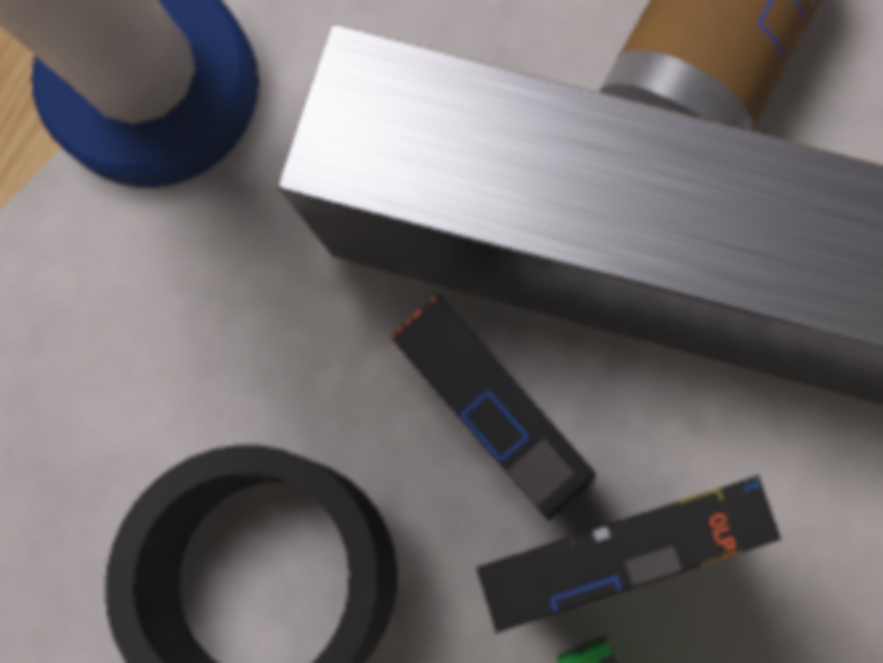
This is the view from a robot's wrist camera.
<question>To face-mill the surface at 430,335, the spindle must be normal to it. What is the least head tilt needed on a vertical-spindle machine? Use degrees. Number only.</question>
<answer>0</answer>
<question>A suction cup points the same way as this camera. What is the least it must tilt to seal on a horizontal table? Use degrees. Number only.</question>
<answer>13</answer>
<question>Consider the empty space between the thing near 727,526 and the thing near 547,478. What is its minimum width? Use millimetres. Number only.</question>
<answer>11</answer>
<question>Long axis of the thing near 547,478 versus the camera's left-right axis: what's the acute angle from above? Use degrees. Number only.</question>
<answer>50</answer>
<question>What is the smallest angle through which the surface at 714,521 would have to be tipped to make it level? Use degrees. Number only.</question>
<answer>0</answer>
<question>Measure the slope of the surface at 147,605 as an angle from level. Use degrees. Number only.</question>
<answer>89</answer>
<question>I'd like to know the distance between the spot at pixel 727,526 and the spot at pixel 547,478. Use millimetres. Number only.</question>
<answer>109</answer>
